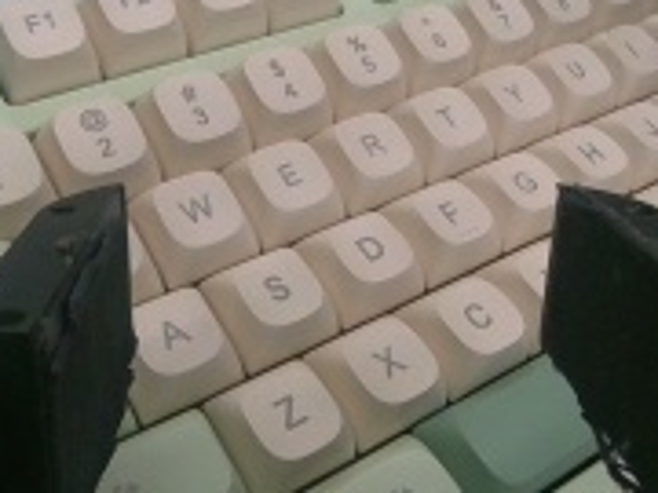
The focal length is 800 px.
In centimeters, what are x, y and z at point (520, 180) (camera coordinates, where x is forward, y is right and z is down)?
(15.5, 3.6, -1.3)

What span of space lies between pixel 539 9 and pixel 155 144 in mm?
96

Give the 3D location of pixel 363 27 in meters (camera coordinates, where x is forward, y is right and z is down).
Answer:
(0.162, 0.007, -0.045)

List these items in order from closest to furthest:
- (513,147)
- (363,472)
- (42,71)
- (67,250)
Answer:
1. (67,250)
2. (363,472)
3. (42,71)
4. (513,147)

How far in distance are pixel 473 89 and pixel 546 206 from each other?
0.101ft

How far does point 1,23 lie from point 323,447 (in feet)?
0.303

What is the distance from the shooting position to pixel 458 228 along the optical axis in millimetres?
145

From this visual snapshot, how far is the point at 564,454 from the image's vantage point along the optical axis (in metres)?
0.129

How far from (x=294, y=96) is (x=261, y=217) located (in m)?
0.026

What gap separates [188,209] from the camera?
13.2 centimetres

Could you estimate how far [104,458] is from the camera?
0.270 feet

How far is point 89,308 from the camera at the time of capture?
0.248 feet

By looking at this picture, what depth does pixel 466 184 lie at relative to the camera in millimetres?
154

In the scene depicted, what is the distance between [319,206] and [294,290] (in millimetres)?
19

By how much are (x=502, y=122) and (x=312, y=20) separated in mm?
45

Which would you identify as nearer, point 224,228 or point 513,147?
point 224,228

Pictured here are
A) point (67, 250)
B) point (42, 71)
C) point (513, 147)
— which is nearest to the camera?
point (67, 250)

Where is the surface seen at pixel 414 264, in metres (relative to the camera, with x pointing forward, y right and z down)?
(0.138, 0.014, 0.003)

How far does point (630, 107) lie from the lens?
0.176m

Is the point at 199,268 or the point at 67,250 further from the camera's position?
the point at 199,268

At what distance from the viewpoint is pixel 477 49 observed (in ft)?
0.573

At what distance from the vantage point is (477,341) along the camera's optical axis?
132 millimetres

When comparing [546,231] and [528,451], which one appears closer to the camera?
[528,451]
